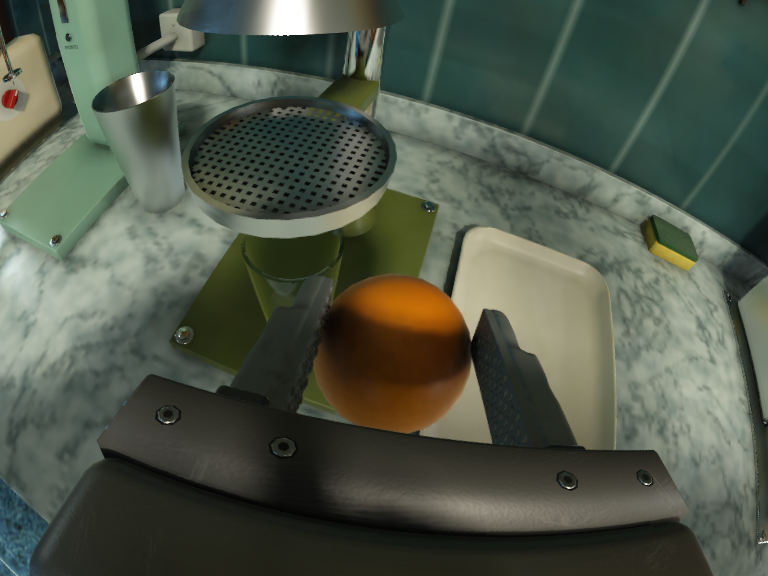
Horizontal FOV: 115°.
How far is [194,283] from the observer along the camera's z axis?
13.66 inches

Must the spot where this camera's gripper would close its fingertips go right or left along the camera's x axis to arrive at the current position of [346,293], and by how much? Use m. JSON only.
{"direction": "left", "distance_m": 0.023}

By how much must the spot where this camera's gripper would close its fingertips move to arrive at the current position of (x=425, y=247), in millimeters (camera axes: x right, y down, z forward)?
(36, -53, 247)

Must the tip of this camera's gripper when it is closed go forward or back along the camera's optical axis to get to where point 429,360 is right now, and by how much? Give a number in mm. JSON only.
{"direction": "back", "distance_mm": 19}

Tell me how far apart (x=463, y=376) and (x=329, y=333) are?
5.5 centimetres

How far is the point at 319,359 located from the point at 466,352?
0.190 feet

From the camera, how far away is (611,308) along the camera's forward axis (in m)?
0.412

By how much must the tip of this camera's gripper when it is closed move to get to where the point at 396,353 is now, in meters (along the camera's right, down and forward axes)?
(-0.004, 0.012, -0.021)

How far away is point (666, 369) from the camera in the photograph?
0.371 metres

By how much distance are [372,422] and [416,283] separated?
0.057 meters

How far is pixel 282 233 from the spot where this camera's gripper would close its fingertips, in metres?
0.068

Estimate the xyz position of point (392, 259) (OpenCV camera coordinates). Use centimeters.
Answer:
(0.9, -2.9, 38.3)

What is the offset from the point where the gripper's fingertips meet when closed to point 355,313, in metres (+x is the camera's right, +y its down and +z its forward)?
(-0.019, -0.001, -0.011)

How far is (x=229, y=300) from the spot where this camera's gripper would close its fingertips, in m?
0.230

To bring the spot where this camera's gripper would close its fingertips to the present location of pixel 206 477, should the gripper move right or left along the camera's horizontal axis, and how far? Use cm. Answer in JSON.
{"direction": "left", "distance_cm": 3.4}

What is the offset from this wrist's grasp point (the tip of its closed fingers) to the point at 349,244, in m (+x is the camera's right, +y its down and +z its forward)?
(-0.043, -0.055, 0.234)

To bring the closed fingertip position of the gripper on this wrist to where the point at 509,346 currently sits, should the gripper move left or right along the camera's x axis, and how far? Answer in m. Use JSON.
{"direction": "right", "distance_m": 0.034}

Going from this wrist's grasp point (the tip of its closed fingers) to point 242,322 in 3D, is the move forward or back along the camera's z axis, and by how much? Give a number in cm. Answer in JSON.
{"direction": "forward", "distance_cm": 16.5}

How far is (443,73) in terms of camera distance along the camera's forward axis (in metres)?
0.462

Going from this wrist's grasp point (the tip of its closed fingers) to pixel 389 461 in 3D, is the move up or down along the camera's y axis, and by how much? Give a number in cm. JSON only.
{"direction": "down", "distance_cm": 1.8}
